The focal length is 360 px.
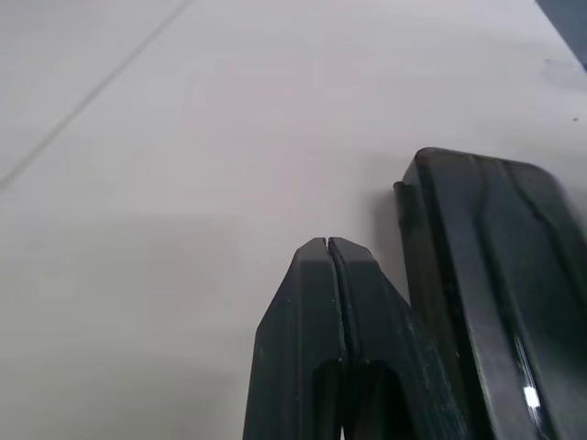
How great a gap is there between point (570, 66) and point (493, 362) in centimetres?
38.1

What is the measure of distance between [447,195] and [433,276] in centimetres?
4.5

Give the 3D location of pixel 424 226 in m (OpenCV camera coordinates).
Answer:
(0.059, 0.002, 0.165)

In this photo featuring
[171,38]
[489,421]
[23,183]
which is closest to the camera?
[489,421]

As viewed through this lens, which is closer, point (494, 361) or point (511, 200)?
point (494, 361)

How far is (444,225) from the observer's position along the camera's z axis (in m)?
0.162

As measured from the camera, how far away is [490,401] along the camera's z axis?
0.115m

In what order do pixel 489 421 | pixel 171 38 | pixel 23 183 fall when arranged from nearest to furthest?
pixel 489 421 → pixel 23 183 → pixel 171 38

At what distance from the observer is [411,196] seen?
7.12 inches

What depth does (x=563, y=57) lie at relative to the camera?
1.237 feet

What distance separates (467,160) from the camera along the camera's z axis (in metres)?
0.193

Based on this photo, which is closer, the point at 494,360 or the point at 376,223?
the point at 494,360

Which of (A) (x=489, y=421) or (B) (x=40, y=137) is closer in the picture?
(A) (x=489, y=421)

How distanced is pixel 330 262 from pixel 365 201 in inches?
4.78

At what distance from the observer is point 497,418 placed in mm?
112

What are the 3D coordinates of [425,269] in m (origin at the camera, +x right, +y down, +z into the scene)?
(0.056, 0.020, 0.156)

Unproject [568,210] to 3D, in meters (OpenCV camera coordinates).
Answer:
(0.139, -0.006, 0.182)

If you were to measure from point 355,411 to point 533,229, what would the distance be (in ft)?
0.495

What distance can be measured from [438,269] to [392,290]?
0.295 feet

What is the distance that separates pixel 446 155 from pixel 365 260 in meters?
0.143

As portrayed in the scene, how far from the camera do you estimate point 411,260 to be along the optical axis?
0.167 meters

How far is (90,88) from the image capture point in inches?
8.73

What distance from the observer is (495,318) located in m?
0.135
